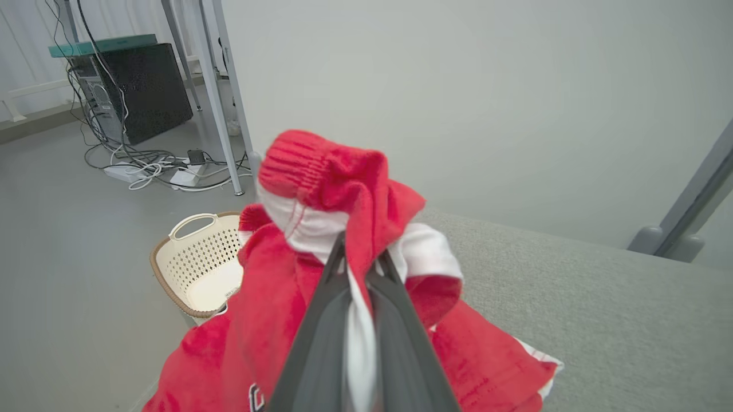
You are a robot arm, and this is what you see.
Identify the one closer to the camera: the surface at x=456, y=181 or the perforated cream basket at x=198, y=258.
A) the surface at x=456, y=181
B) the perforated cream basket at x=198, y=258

A) the surface at x=456, y=181

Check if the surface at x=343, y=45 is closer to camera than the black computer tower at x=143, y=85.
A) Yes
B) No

A) Yes

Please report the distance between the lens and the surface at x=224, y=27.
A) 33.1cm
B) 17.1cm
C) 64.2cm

C) 64.2cm

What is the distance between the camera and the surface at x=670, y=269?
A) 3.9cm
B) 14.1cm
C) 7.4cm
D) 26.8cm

D) 26.8cm

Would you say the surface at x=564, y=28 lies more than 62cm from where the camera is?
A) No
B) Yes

A) No

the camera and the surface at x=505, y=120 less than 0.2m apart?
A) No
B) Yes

A) No

